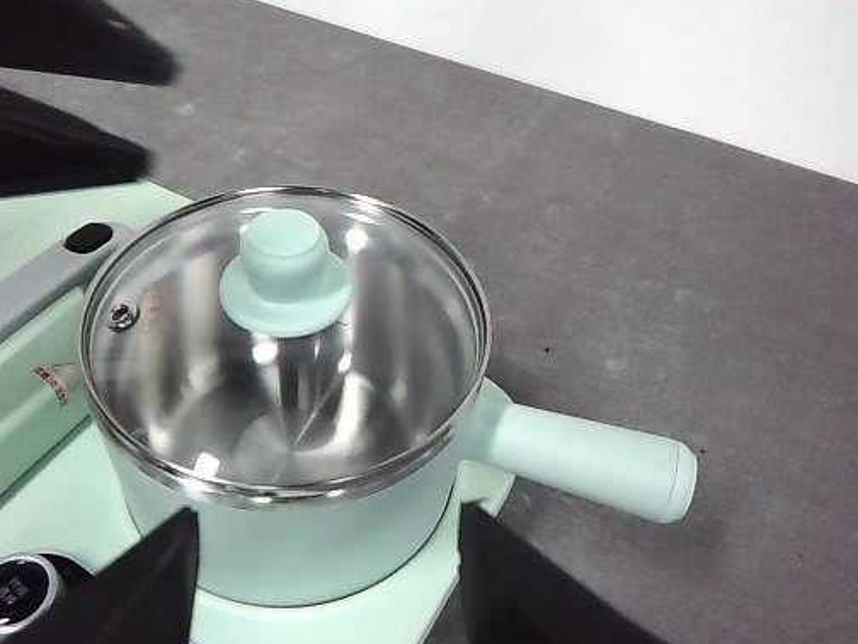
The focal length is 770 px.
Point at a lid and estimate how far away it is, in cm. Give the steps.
Pixel: (285, 339)
Edges: (83, 363), (486, 326)
Span in pixels = sqrt((486 - 83)^2 + (363 - 326)^2) = 405 px
True span: about 15.4 cm
Depth = focal length * true span / span in pixels = 770 * 15.4 / 405 = 29.3 cm
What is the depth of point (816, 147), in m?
0.610
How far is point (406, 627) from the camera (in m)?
0.309
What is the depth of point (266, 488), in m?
0.250
